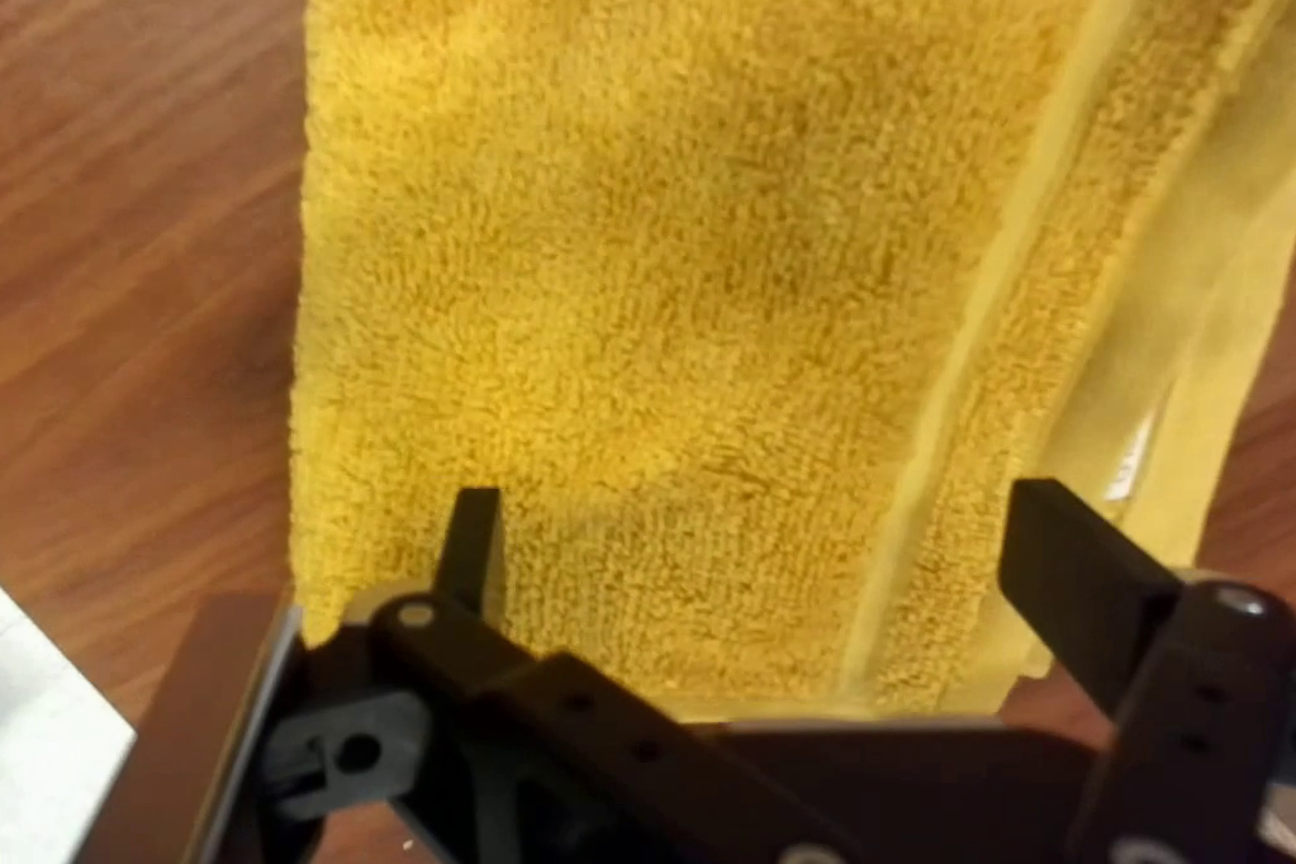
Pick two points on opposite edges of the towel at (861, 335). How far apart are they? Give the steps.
Physical size ~ 17.7 cm
Edge pixels: (298, 335), (1232, 335)
Size in the image = 1232 - 298 = 934 px
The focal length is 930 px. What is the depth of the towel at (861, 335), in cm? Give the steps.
Distance from the camera = focal length * physical size / size in the image = 930 * 17.7 / 934 = 17.6 cm
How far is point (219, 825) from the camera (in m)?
0.08
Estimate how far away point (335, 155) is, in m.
0.16
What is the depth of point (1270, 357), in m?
0.19
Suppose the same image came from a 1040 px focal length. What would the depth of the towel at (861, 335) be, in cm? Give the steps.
Distance from the camera = focal length * physical size / size in the image = 1040 * 17.7 / 934 = 19.7 cm
